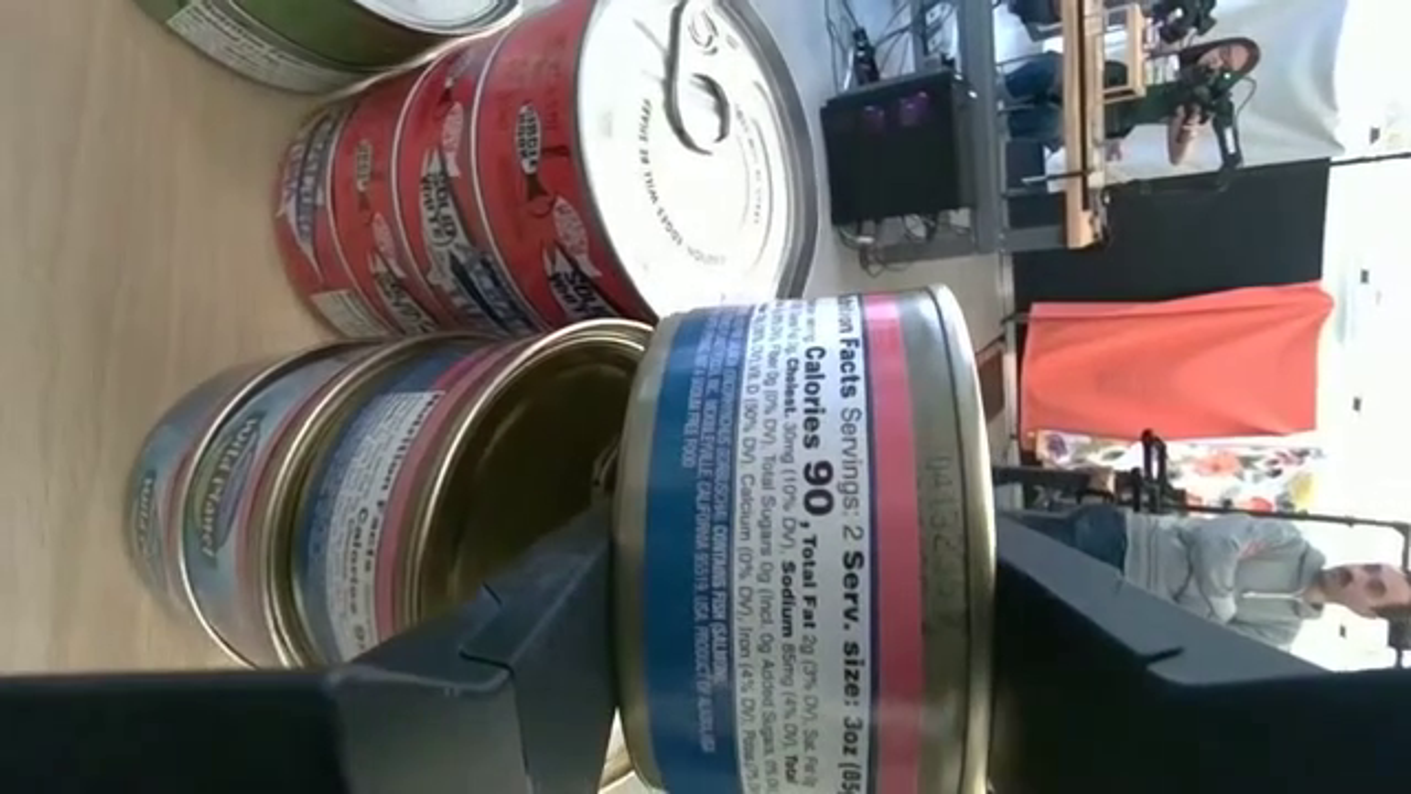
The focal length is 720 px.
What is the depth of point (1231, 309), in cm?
391.2
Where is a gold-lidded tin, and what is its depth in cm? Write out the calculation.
Pixel: (805, 526)
Edge pixels: (616, 541), (993, 541)
Span in the image = 993 - 616 = 377 px
Real span: about 4.3 cm
Depth = focal length * real span / span in the image = 720 * 4.3 / 377 = 8.2 cm
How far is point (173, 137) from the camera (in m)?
0.179
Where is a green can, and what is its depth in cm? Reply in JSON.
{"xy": [305, 45], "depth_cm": 17.2}
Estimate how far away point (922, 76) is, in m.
2.462
